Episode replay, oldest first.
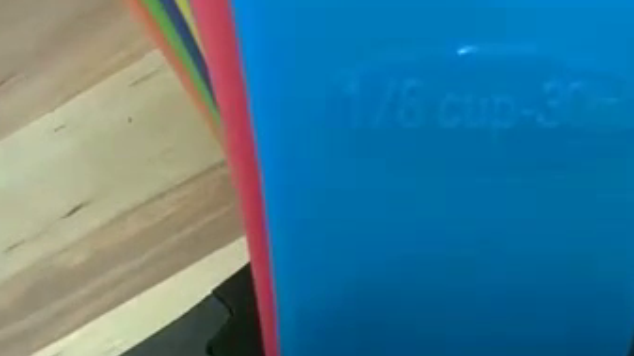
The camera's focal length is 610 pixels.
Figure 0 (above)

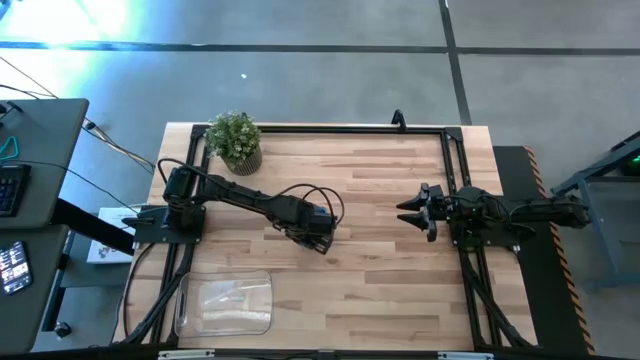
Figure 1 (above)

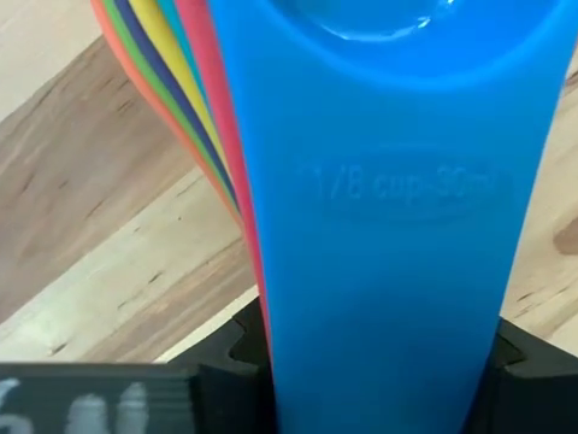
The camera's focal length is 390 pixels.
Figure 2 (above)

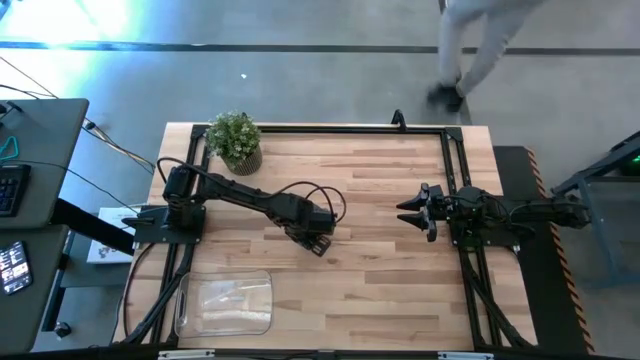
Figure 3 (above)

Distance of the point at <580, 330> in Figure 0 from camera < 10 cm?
yes
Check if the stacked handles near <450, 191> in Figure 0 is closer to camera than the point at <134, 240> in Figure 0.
yes
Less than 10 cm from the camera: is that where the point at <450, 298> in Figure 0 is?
yes
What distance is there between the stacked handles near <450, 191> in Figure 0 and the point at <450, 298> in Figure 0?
They're about 1.2 cm apart.
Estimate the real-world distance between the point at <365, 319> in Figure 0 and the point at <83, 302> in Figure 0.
10.0 cm or so.
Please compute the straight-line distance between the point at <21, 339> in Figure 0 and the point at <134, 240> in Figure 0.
About 3.6 cm, straight-line.
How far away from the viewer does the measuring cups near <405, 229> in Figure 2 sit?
Depth: 4.9 cm.
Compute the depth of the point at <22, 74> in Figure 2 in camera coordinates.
It's about 11.8 cm away.
